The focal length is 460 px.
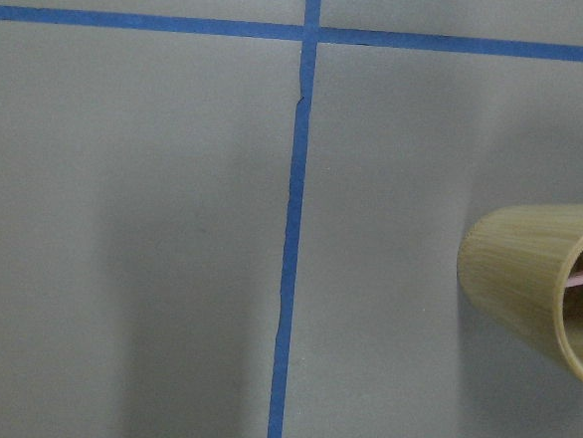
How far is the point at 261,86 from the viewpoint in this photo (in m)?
0.31

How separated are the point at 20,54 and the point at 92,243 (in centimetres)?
14.0

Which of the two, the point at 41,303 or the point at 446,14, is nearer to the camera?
the point at 446,14

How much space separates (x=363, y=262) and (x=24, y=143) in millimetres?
250

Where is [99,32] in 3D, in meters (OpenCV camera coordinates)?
(-0.131, -0.128, 0.318)

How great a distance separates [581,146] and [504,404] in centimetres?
18.3

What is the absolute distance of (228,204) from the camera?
31.8cm

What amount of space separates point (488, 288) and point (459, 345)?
79 mm

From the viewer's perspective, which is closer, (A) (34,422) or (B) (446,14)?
(B) (446,14)

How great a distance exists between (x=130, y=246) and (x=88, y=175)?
5.7 centimetres

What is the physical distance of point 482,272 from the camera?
26.3cm

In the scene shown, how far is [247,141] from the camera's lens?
1.036 feet

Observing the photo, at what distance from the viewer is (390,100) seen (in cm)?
31.0

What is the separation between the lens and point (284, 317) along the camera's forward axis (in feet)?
1.05

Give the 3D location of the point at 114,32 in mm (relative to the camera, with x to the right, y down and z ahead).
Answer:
(-121, -128, 317)

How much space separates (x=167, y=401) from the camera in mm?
326

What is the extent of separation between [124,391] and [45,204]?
0.14m

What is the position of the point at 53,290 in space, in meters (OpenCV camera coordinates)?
(-0.168, 0.050, 0.327)

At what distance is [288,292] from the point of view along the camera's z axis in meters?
0.32

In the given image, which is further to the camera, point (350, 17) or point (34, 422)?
point (34, 422)

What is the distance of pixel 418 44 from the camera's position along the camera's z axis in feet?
1.01
